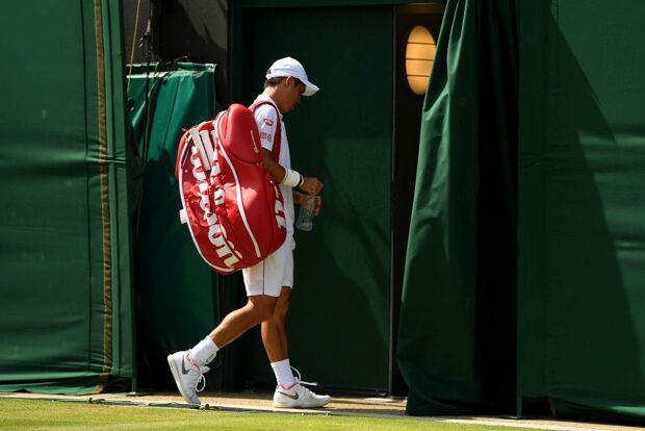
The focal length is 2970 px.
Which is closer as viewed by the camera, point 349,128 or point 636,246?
point 636,246

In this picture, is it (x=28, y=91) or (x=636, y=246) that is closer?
(x=636, y=246)

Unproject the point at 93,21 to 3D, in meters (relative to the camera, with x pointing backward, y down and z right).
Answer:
(-18.37, -1.20, -1.42)

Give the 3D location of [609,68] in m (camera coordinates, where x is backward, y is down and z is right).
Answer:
(-15.91, -0.79, 1.54)

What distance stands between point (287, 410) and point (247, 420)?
1622mm

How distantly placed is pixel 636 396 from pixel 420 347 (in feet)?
5.24

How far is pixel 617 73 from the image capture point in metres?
15.9

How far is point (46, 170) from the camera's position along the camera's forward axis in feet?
61.3

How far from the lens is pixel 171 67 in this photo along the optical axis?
19.5m

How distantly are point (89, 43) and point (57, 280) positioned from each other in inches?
59.7

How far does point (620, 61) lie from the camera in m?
15.9

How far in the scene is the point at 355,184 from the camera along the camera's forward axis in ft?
62.2

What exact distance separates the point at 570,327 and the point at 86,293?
3.72 m

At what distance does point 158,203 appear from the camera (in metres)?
19.4

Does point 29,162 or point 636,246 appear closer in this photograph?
point 636,246

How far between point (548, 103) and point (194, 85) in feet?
11.8

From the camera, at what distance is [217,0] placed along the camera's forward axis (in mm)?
19281

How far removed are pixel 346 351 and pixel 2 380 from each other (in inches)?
87.0

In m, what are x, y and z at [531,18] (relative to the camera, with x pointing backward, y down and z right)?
(-16.25, -1.08, 1.14)

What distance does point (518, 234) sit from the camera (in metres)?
16.3

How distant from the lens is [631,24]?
621 inches
